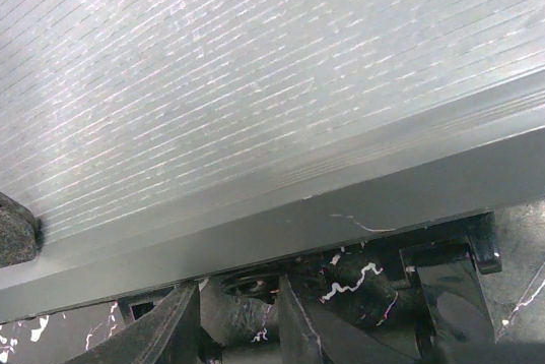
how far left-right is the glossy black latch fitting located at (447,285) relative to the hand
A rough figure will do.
Right by 68 mm.
